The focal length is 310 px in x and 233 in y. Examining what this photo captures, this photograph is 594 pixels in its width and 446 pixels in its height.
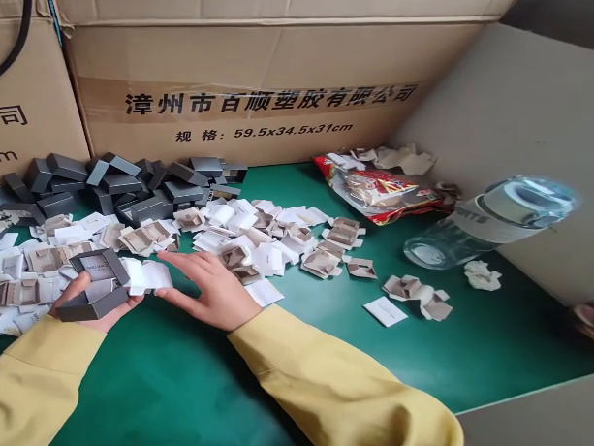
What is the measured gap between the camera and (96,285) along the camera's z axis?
0.264 metres

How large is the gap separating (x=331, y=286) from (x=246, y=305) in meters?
0.183

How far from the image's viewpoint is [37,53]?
25.3 cm

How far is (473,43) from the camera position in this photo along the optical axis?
577mm

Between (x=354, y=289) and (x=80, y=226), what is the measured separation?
0.410 m

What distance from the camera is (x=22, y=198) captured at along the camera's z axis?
34.9 cm

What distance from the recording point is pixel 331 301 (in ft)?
1.548

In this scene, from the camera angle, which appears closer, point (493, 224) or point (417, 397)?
point (417, 397)

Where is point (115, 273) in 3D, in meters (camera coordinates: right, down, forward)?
(-0.170, 0.067, 0.266)

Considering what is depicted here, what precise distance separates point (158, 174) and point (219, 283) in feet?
0.898

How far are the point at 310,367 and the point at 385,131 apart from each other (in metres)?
0.601

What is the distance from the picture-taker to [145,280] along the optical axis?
0.309 meters

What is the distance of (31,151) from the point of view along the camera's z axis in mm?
344

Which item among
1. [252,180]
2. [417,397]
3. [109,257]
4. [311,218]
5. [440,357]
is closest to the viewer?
[109,257]

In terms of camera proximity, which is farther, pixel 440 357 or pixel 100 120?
pixel 440 357

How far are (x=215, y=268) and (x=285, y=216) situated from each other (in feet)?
0.776

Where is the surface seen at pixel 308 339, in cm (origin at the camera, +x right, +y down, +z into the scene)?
(0.9, 15.5, 33.6)

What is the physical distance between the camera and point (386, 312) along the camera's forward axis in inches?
18.80

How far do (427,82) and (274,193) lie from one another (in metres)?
0.335

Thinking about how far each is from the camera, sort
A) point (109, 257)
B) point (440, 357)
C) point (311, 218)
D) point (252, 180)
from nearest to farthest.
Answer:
point (109, 257)
point (440, 357)
point (311, 218)
point (252, 180)

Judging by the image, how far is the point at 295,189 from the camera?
2.213 ft

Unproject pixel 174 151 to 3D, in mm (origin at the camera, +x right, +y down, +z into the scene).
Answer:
(-197, -160, 486)
